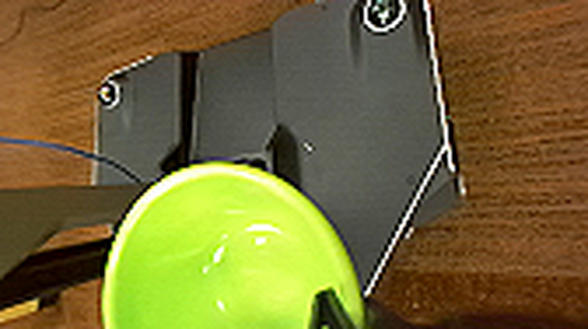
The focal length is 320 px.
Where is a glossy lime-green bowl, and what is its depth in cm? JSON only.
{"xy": [232, 257], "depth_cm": 15.7}
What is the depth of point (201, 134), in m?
0.582
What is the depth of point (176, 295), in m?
0.148
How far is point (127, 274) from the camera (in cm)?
14.1
